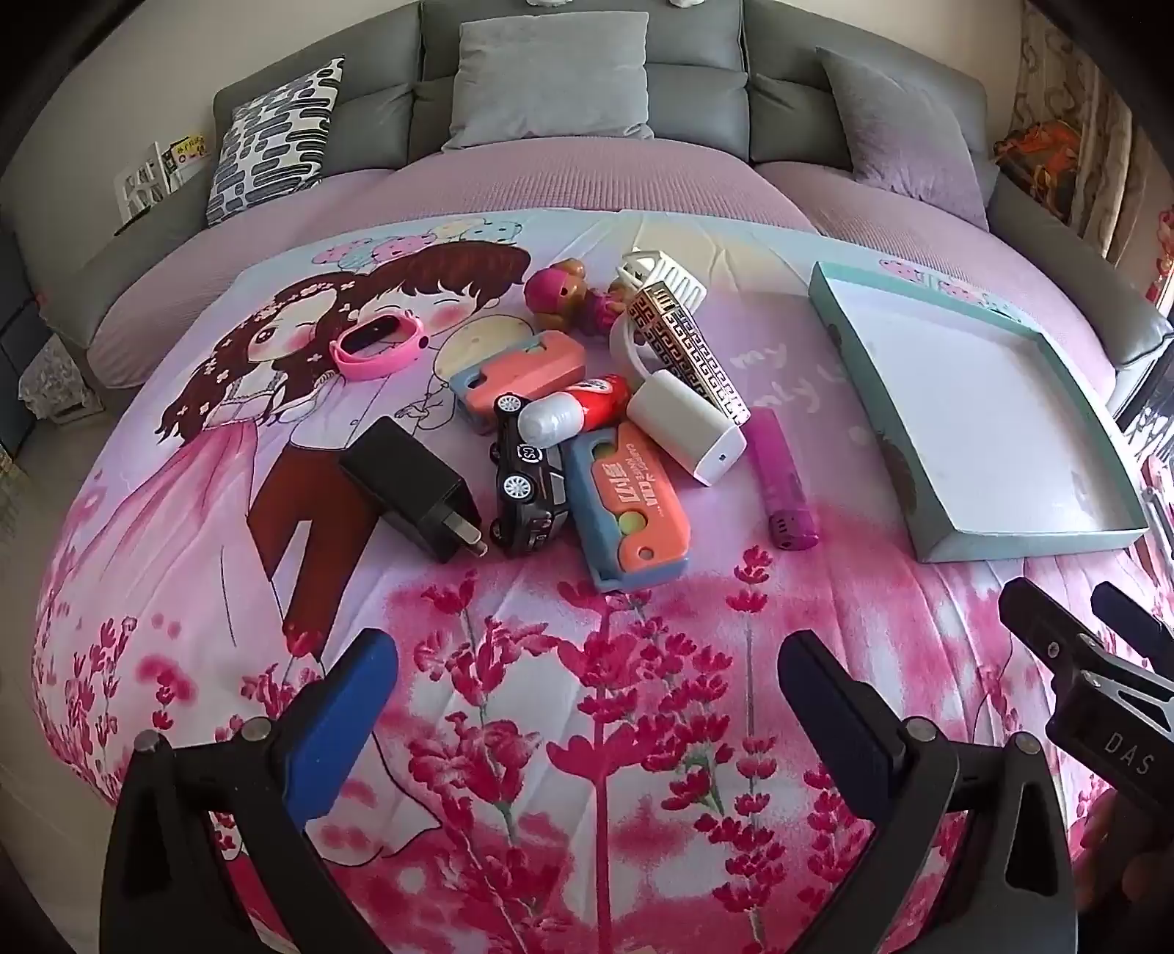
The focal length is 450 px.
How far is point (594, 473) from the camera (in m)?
0.180
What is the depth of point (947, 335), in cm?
27.2
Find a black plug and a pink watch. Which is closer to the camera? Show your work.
Black plug: pixel (412, 485), depth ~ 15.9 cm
Pink watch: pixel (378, 342), depth ~ 27.1 cm
Compare the depths: 15.9 < 27.1
Closer: black plug
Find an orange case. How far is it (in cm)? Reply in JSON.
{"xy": [630, 501], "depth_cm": 17.2}
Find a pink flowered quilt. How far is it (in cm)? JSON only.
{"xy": [588, 661], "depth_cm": 15.2}
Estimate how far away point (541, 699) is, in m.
0.144
